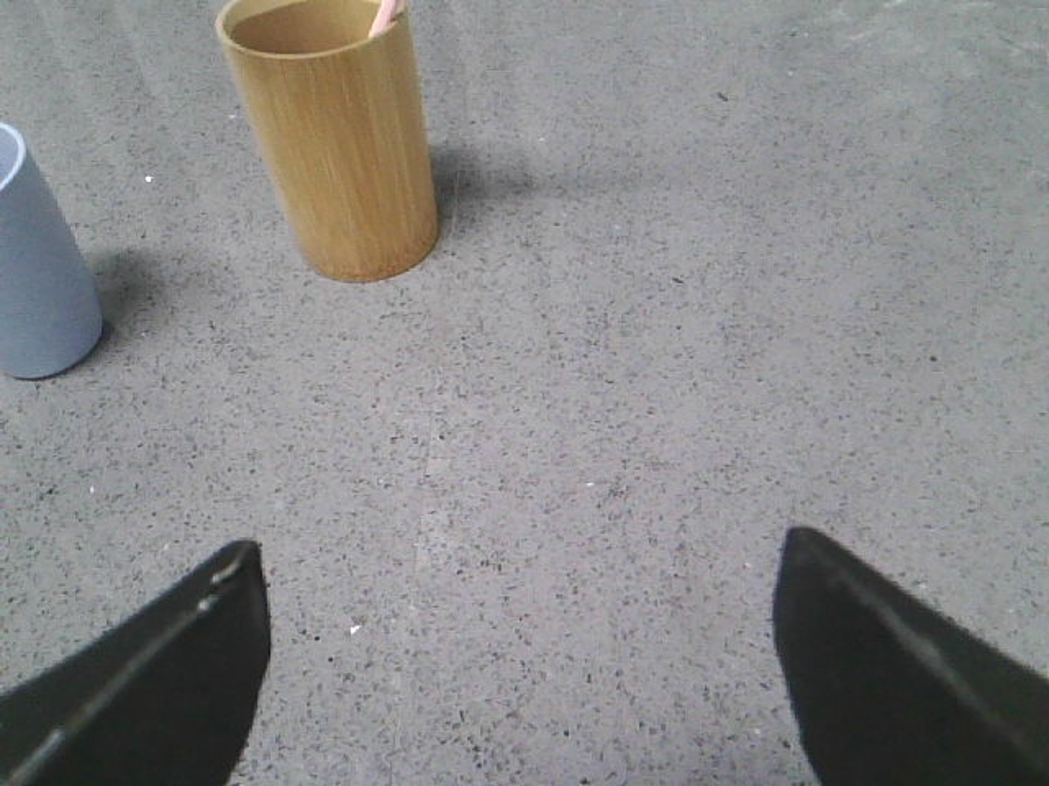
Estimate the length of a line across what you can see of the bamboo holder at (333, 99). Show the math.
Physical size ~ 7.8 cm
Edges: (260, 146), (424, 122)
Size in the image = sqrt((424 - 260)**2 + (146 - 122)**2) = 166 px
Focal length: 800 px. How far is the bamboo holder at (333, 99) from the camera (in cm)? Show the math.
Depth = focal length * physical size / size in the image = 800 * 7.8 / 166 = 37.6 cm
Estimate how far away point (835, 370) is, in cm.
38.2
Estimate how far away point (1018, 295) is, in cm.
40.7
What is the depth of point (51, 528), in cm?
34.7
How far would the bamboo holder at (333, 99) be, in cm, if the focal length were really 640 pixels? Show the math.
Depth = focal length * physical size / size in the image = 640 * 7.8 / 166 = 30.1 cm
